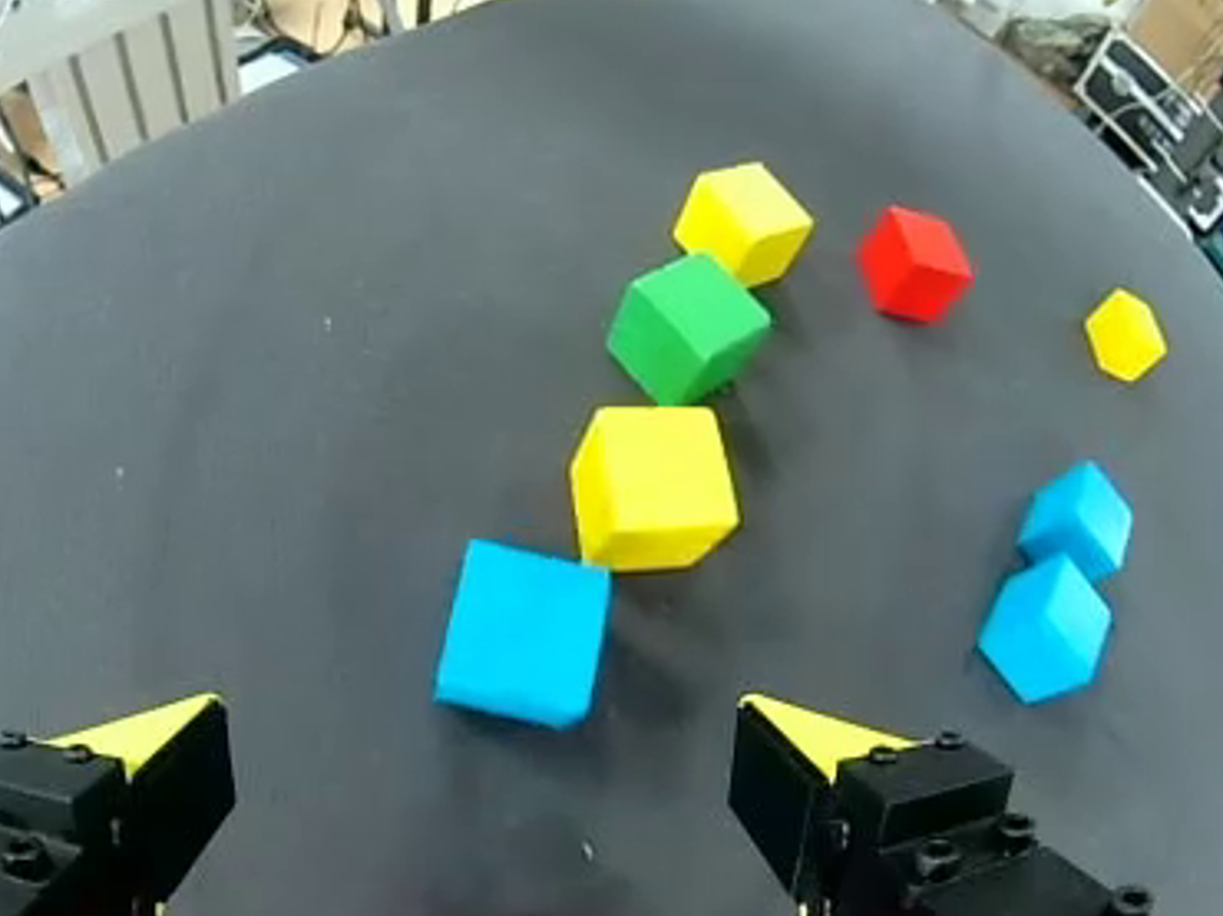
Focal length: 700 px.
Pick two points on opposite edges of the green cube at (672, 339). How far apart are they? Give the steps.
Actual span ≈ 4.0 cm
Endpoints: (633, 379), (734, 278)
Apparent span = √((734 − 633)² + (379 − 278)²) = 143 px
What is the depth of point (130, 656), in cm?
14.6
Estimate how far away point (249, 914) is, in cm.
12.2
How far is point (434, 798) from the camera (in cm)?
14.0
